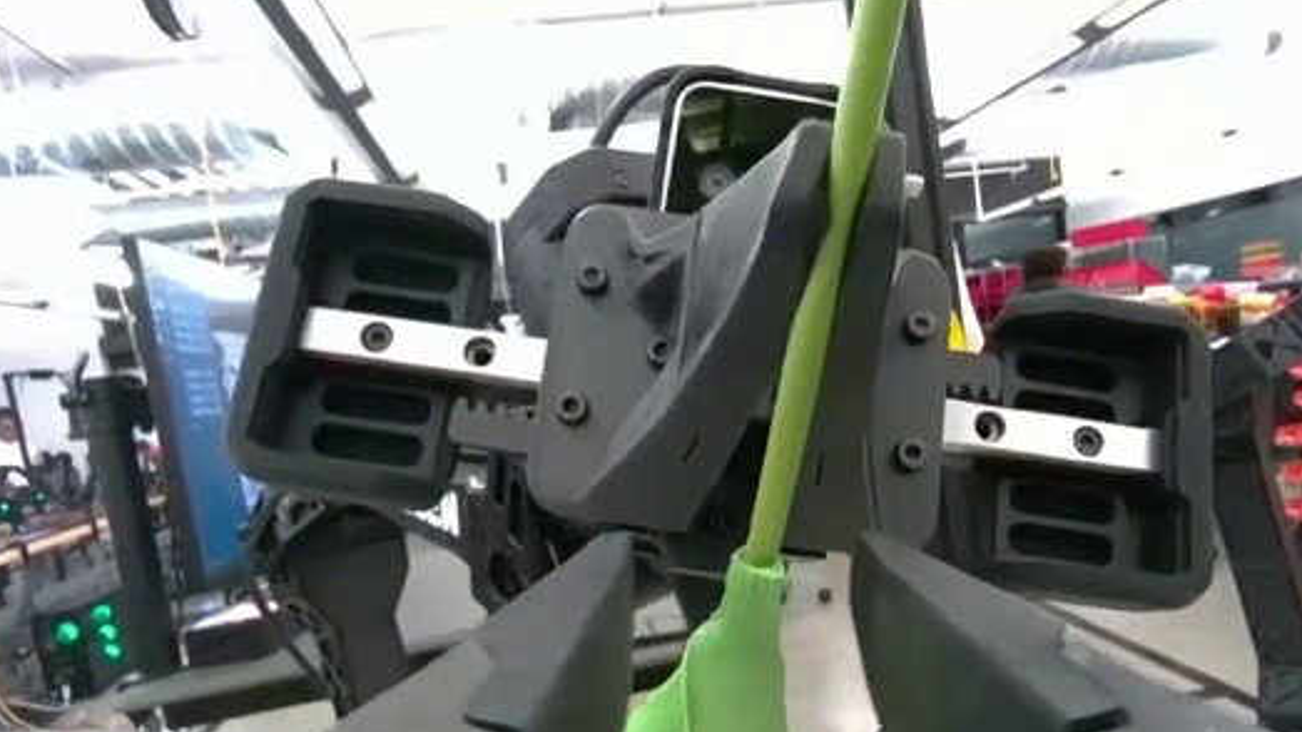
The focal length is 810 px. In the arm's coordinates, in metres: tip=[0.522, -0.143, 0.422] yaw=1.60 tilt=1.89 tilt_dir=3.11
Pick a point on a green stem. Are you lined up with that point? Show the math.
Green stem: pixel (852, 145)
Going straight down, the gripper lands at: (748, 584)
Gap right in the image ≈ 0.017 m
Gap up in the image ≈ -0.024 m, ignoring height (the point only appears above the landing spot because of the viewpoint)
Image right, in the arm's axes = (cos(yaw), sin(yaw)) = (cos(1.60), sin(1.60)) = (-0.029, 1.000)
Image up, in the arm's axes = (-sin(yaw), cos(yaw)) = (-1.000, -0.029)
Move = gap right × image right + gap up × image up = 0.017 × (-0.029, 1.000) + (-0.024) × (-1.000, -0.029) = (0.024, 0.018) m
New position = tip + move = (0.522, -0.143) + (0.024, 0.018) = (0.546, -0.125) m
Length of the move = √(0.024² + 0.018²) = 0.030 m
Lined up (within 0.02 m)? 0.030 ≥ 0.02, so no
